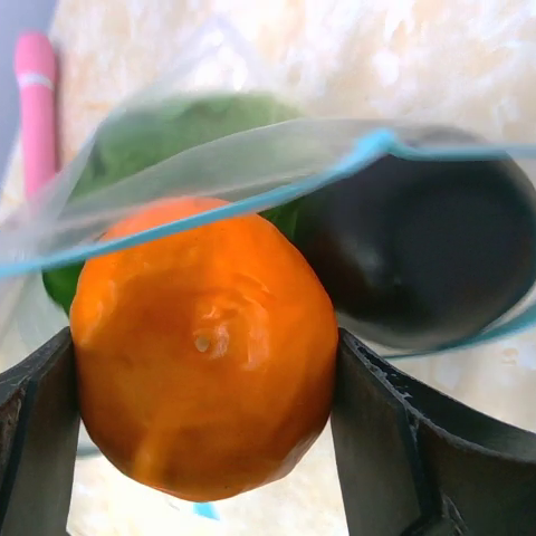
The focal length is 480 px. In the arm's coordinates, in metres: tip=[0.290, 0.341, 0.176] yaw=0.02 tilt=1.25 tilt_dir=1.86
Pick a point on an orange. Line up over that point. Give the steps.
Orange: pixel (202, 321)
Where the gripper would land: (212, 337)
Error right in the picture ≈ 0.025 m (measured parallel to the ground, though from here the point appears left of the landing spot)
Error up in the picture ≈ -0.003 m
Picture right, in the arm's axes = (cos(yaw), sin(yaw)) = (cos(0.02), sin(0.02)) = (1.000, 0.020)
Picture up, in the arm's axes = (-sin(yaw), cos(yaw)) = (-0.020, 1.000)
Move = error right × picture right + error up × picture up = 0.025 × (1.000, 0.020) + (-0.003) × (-0.020, 1.000) = (0.025, -0.003) m
Target = tip + move = (0.290, 0.341) + (0.025, -0.003) = (0.315, 0.338) m
Distance to move = √(0.025² + (-0.003)²) = 0.025 m
Lined up before the move (within 0.02 m)? 0.025 ≥ 0.02, so no
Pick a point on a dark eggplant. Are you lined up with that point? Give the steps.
Dark eggplant: pixel (420, 237)
Where the gripper would land: (212, 337)
Error right in the picture ≈ 0.055 m
Error up in the picture ≈ 0.032 m
Picture right, in the arm's axes = (cos(yaw), sin(yaw)) = (cos(0.02), sin(0.02)) = (1.000, 0.020)
Picture up, in the arm's axes = (-sin(yaw), cos(yaw)) = (-0.020, 1.000)
Move = error right × picture right + error up × picture up = 0.055 × (1.000, 0.020) + 0.032 × (-0.020, 1.000) = (0.054, 0.033) m
Target = tip + move = (0.290, 0.341) + (0.054, 0.033) = (0.344, 0.374) m
Distance to move = √(0.054² + 0.033²) = 0.063 m
Lined up (within 0.02 m)? 0.063 ≥ 0.02, so no
